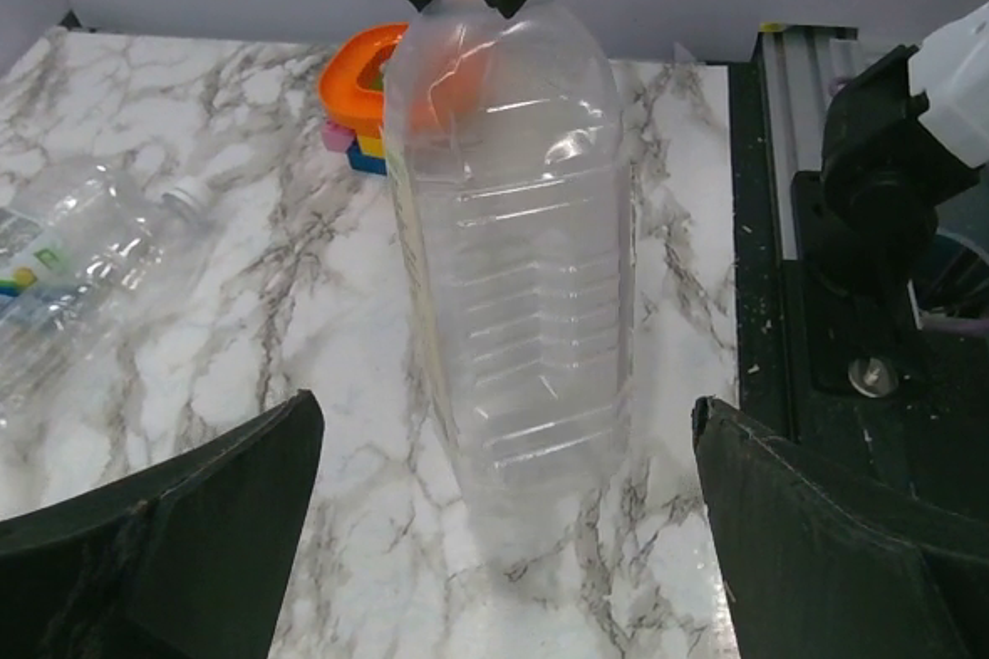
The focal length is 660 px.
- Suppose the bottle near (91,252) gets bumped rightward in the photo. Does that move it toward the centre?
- Yes.
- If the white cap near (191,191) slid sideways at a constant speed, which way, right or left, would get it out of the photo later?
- Right.
